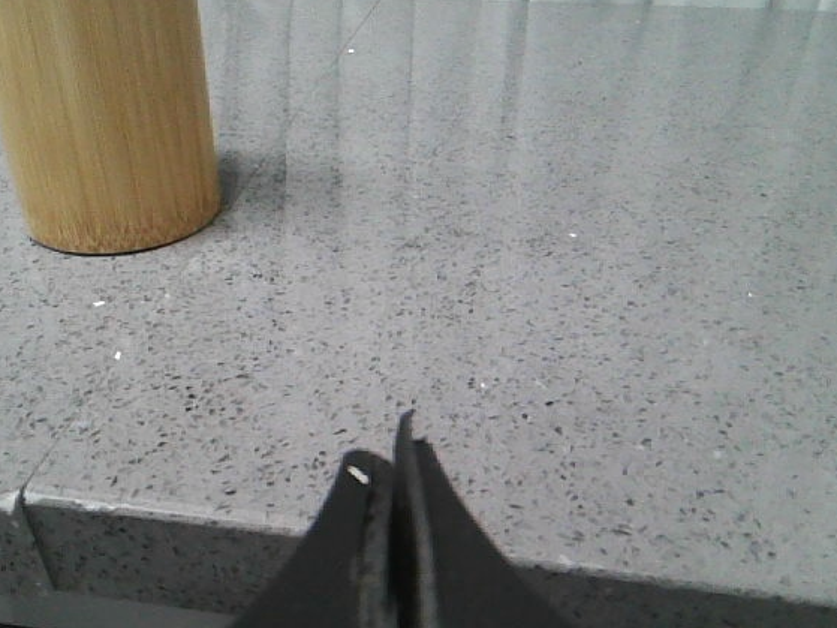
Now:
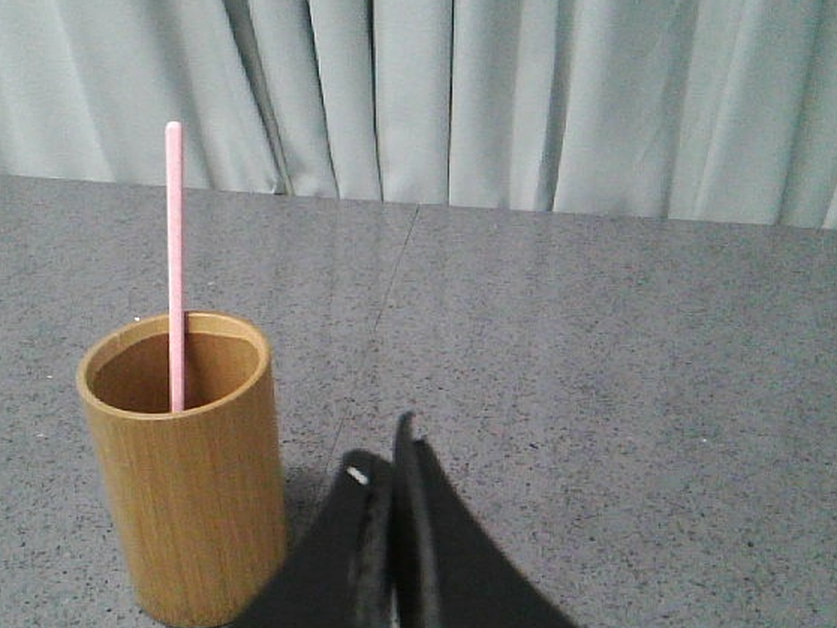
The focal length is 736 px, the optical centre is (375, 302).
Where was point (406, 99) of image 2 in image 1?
out of view
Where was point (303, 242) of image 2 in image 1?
[251, 17]
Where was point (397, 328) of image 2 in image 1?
[356, 70]
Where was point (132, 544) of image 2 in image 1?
[13, 125]
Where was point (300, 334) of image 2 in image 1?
[244, 72]
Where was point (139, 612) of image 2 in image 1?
[33, 244]
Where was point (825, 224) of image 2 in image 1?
[819, 6]
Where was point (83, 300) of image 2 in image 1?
out of view
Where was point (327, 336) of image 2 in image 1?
[275, 73]
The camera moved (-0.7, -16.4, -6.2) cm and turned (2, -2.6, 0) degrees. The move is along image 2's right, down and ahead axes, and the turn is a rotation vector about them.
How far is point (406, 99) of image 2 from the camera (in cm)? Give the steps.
Same point in image 1: out of view, so can't triangulate
Depth by eye ≈ 73.2 cm
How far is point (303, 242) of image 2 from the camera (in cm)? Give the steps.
Same point in image 1: (251, 17)
Lens distortion: small
With the camera's turn undone = (251, 17) rotated by (-2, 2.6, 0) degrees = (286, 48)
Parallax in y = 48 - 242 = -194 px
Pixels from centre = 48 - 302 = -254 px
Depth = (focal length × move down - pixels from centre × move ahead) / parallax = (736 × (-16.4) - (-254) × (-6.2)) / (-194) = (-12070.4 - 1574.8) / (-194) = -13645.2 / (-194) = 70.3 cm
